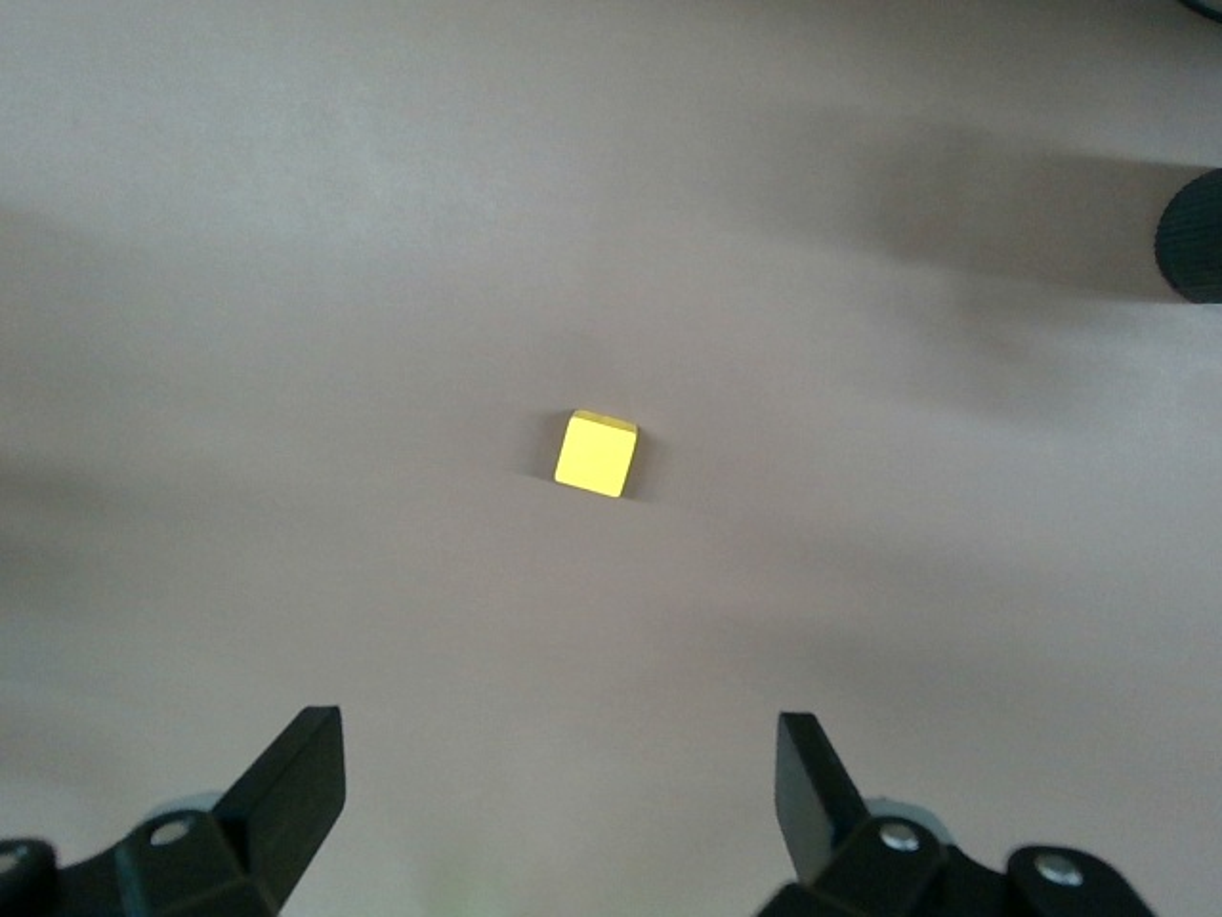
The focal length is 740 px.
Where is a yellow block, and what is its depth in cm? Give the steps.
Pixel: (596, 453)
Edges: (586, 490), (606, 416)
Apparent size = √((606 - 586)² + (490 - 416)²) = 77 px
True size ≈ 5.5 cm
Distance from the camera = focal length × true size / apparent size = 740 × 5.5 / 77 = 52.9 cm
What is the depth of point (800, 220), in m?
0.545
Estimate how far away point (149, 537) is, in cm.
61.4
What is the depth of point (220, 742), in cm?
64.8
